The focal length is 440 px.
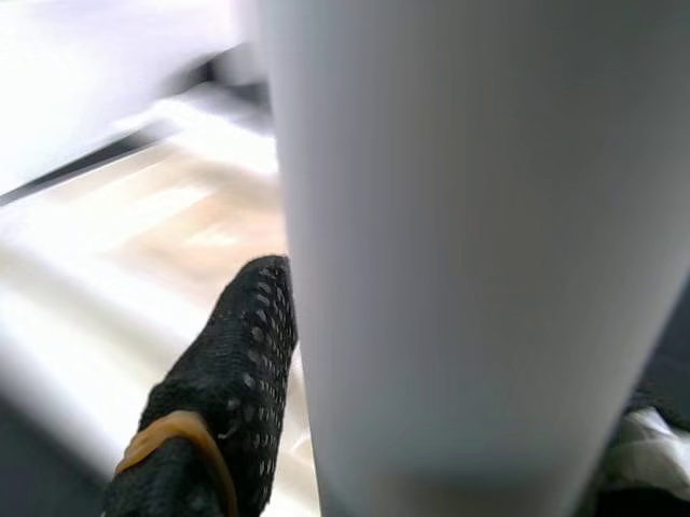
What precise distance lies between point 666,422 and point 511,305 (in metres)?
0.034

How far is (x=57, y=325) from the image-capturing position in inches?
10.36

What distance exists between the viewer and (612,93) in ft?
0.136

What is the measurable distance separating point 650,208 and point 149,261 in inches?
12.14

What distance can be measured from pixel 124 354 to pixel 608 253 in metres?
0.258

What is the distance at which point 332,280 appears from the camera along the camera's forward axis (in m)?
0.060

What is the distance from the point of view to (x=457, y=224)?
0.158ft

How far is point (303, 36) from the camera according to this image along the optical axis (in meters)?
0.048

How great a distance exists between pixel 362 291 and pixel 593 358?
32 millimetres

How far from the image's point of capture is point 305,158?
5.5 centimetres

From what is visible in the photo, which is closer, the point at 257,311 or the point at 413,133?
the point at 413,133

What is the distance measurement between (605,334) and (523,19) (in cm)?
4.0

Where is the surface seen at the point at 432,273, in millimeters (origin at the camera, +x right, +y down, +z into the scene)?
(10, 2, 52)

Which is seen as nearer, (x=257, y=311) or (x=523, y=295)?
(x=523, y=295)

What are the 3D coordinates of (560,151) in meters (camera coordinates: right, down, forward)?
(0.022, -0.011, 0.044)

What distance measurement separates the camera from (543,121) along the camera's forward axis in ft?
0.139

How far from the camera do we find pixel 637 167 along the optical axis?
4.5 cm

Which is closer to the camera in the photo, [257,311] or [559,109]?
[559,109]

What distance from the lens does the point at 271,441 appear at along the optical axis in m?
0.062

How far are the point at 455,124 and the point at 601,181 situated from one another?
0.055ft

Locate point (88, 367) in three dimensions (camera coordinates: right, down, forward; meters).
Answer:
(-0.143, 0.063, 0.238)
